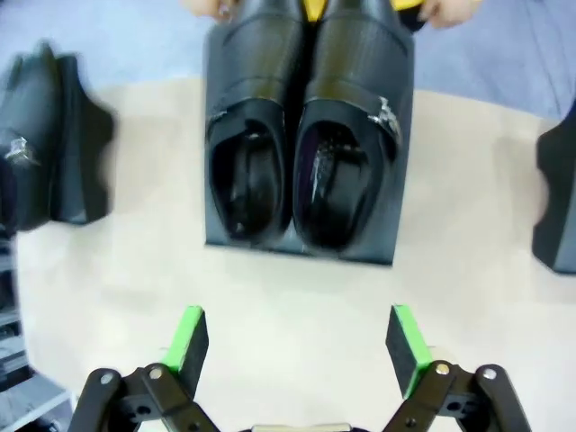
* **the spot at (526, 121) distance to camera:** 343 mm
* **the spot at (178, 261) depth value:** 439 mm
* **more distant of the spot at (425, 400) / the spot at (436, 228):** The spot at (436, 228)
* **farther of the spot at (476, 85) and the spot at (235, 390):** The spot at (476, 85)
* **camera depth of the spot at (13, 139):** 314 mm
